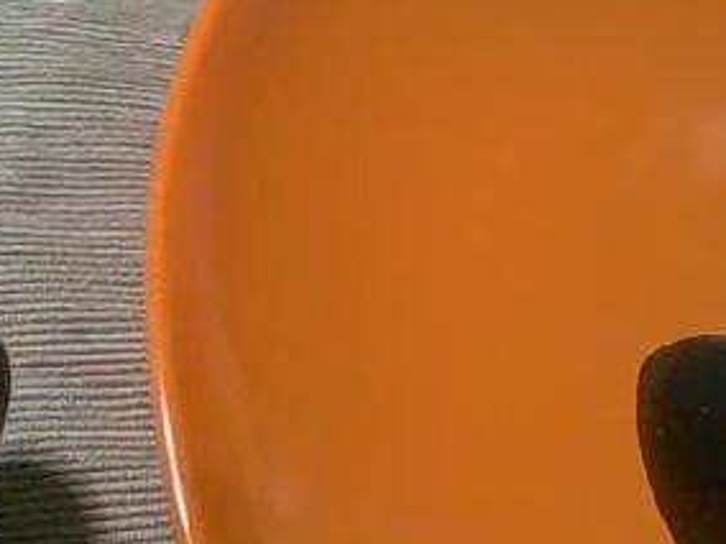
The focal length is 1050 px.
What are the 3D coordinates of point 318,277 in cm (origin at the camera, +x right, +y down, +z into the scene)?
(-0.6, 0.1, 13.4)

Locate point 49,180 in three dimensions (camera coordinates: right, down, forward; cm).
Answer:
(-4.1, -1.2, 13.2)

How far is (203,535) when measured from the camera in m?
0.10

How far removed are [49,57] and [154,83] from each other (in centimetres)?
1.5

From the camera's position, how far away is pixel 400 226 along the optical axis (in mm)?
147

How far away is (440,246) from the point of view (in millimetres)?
149

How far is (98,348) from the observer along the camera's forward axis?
120 millimetres

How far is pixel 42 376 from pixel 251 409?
0.080 feet

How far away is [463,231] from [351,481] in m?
0.05

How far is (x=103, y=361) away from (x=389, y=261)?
4.3 centimetres

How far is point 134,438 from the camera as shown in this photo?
4.51 inches

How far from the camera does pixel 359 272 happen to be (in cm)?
13.8

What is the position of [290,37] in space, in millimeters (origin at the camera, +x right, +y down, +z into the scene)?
(-11, -34, 152)

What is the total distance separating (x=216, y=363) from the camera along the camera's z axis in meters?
0.12

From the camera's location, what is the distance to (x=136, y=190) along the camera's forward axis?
0.446ft

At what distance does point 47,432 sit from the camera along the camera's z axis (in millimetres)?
111
